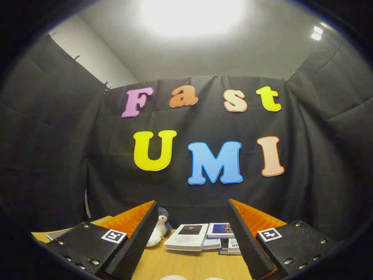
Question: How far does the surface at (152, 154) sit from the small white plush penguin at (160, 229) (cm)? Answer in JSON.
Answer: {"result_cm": 57.6}

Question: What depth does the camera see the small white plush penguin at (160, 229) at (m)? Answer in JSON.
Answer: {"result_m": 0.566}

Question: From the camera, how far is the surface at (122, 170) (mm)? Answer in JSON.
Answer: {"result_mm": 959}

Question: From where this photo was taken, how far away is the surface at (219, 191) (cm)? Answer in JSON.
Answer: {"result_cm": 81.1}

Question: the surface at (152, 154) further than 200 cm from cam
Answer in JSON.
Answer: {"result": false}

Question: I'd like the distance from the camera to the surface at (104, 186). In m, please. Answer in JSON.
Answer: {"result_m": 0.943}

